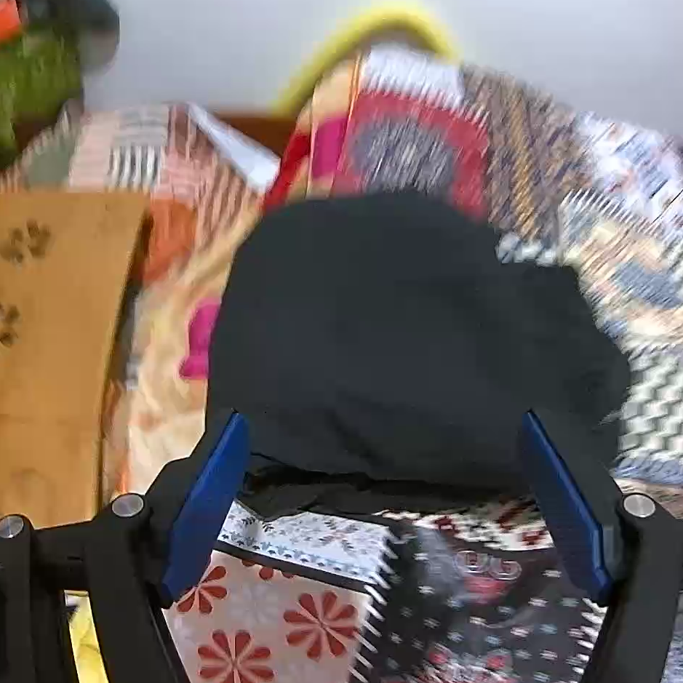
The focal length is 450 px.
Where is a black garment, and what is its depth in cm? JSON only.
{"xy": [384, 358], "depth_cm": 21.6}
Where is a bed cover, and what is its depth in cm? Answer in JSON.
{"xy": [404, 644], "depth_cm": 19.1}
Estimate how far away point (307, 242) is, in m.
0.26
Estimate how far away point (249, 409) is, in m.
0.20
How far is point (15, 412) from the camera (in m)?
0.31
